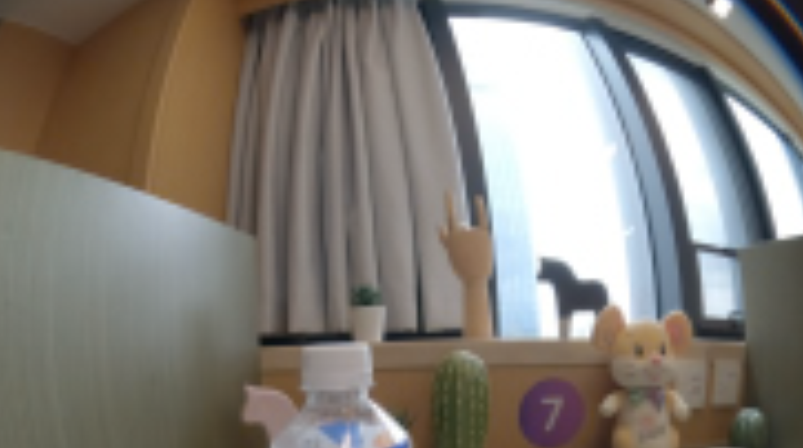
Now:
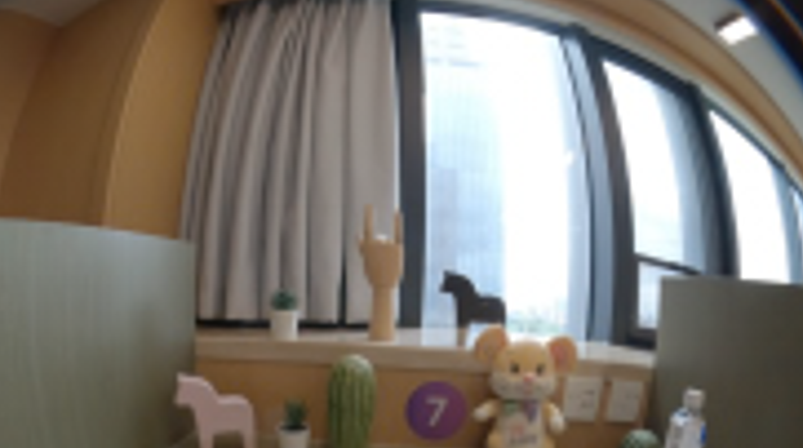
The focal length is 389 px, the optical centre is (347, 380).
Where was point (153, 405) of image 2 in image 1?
[212, 429]
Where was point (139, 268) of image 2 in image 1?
[193, 254]
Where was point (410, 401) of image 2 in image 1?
[523, 404]
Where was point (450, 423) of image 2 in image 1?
[566, 426]
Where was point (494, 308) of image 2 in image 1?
[597, 293]
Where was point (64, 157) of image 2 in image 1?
[93, 164]
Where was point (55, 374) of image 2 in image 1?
[81, 372]
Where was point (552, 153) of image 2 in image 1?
[599, 147]
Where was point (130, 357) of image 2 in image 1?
[184, 362]
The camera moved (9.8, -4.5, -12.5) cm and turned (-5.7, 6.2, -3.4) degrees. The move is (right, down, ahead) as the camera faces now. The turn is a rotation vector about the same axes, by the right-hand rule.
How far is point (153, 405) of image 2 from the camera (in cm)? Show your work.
In image 1: (212, 429)
Lens distortion: too large to triangulate
Depth by eye ≈ 64.1 cm
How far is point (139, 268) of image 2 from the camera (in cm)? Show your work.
In image 1: (193, 254)
Lens distortion: too large to triangulate
Depth by eye ≈ 55.9 cm
